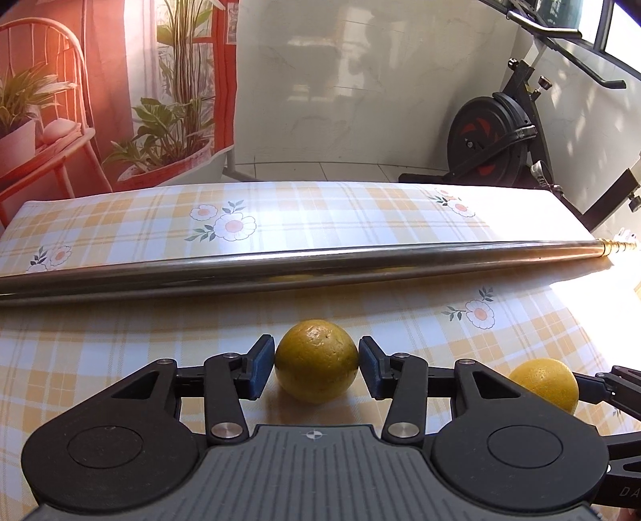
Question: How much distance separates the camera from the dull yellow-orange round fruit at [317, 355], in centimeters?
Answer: 13.8 centimeters

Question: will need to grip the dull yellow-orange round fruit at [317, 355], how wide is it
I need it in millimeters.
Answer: 41 millimeters

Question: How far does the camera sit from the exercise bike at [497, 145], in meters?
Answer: 0.918 meters

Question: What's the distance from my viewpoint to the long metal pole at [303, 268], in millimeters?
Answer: 208 millimeters

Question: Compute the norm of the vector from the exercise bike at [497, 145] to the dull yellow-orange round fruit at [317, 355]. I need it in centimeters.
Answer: 116.7 centimeters

